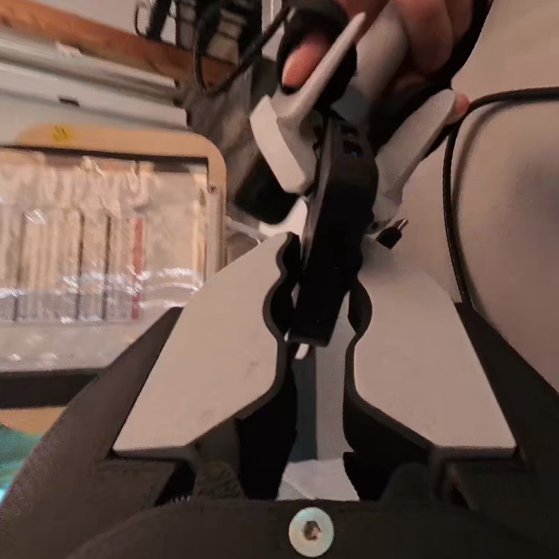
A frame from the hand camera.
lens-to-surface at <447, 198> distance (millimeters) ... 307
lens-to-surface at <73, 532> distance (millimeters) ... 59
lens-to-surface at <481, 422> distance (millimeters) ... 65
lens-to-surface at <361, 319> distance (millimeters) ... 98
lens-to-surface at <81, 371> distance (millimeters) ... 448
